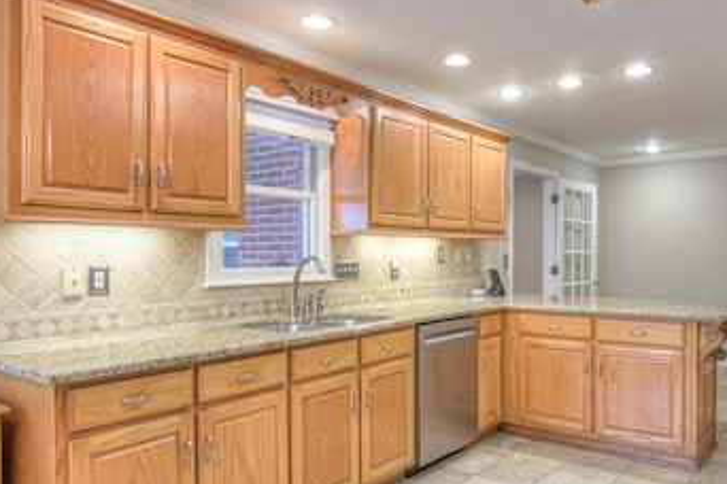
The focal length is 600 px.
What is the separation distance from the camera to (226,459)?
227 centimetres

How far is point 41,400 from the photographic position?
1.90m

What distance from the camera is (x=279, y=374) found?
8.10 feet

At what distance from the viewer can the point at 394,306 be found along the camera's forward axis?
3.97 meters

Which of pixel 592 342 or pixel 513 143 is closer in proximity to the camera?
pixel 592 342

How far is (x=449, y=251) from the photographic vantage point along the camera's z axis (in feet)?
15.3

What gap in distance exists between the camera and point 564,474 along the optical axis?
3190 mm

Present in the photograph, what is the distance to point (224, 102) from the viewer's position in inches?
105

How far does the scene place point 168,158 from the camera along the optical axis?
97.2 inches

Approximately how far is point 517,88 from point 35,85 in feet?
9.72

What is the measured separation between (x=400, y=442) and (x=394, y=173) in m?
1.56

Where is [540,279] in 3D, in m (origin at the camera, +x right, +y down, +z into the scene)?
(1.83, 0.39, 5.97)

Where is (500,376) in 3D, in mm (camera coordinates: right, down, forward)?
(925, 905, 3902)

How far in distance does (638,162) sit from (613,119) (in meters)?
2.01

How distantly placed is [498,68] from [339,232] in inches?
55.7

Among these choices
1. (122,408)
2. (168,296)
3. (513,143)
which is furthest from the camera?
(513,143)

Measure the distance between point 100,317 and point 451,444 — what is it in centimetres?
199

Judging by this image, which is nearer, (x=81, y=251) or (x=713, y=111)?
(x=81, y=251)

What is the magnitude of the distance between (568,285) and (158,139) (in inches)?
193

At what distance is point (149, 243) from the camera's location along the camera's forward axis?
277cm

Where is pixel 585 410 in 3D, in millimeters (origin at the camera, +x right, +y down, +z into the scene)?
(1379, 1047, 3547)

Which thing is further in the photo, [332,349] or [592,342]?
[592,342]

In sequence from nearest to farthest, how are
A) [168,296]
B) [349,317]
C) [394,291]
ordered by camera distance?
[168,296] < [349,317] < [394,291]
